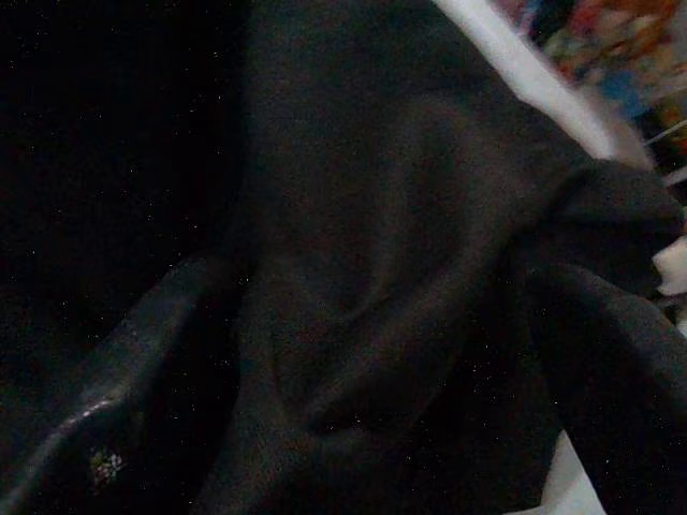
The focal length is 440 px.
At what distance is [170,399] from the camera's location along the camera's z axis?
6.4 centimetres

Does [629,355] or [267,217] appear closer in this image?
[629,355]

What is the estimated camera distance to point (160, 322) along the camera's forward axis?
0.215 feet

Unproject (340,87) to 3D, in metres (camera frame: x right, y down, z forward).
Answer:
(0.000, -0.037, 0.095)

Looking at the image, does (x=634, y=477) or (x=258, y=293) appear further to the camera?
(x=258, y=293)

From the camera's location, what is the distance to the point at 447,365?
92 mm

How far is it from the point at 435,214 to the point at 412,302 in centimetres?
2.0

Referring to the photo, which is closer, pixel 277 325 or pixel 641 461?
pixel 641 461

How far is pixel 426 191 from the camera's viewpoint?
9.6 cm

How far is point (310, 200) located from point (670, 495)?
0.080 meters

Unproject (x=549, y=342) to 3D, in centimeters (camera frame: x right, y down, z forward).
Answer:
(4.1, 1.8, 8.6)

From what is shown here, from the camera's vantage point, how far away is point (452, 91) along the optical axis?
0.104 m

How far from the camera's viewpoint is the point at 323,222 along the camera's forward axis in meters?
0.096

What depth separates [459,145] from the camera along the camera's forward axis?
0.320ft

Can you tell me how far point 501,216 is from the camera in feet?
0.309

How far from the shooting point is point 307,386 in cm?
8.0

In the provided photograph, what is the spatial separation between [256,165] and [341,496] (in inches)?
2.68

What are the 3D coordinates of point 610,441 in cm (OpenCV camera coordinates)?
(4.3, 3.0, 7.0)

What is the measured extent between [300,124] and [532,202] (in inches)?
2.18

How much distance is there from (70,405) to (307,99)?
0.232 ft

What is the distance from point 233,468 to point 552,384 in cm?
6.2
